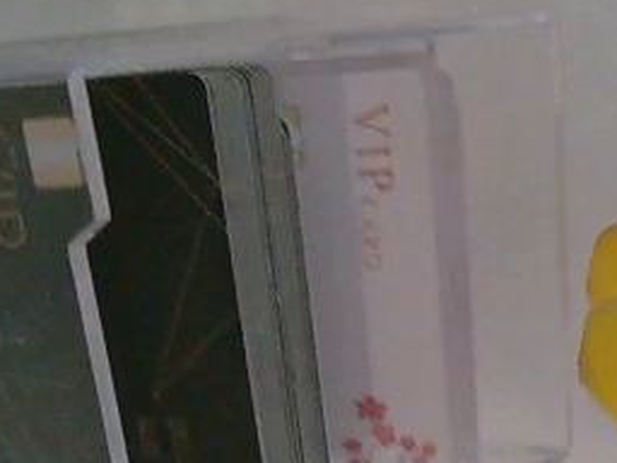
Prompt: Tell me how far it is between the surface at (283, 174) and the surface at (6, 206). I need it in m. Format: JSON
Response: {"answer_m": 0.045}

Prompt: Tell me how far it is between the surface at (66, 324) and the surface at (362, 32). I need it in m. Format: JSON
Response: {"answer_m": 0.118}

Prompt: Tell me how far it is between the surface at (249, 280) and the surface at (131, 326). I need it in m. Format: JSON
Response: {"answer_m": 0.022}

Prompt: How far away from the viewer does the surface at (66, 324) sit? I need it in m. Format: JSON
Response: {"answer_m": 0.166}

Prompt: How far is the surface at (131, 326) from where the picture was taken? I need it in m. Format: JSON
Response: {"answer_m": 0.164}

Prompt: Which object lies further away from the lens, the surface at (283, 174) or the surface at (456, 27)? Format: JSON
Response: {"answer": "surface at (456, 27)"}

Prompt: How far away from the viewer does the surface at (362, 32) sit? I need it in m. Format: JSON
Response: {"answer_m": 0.247}

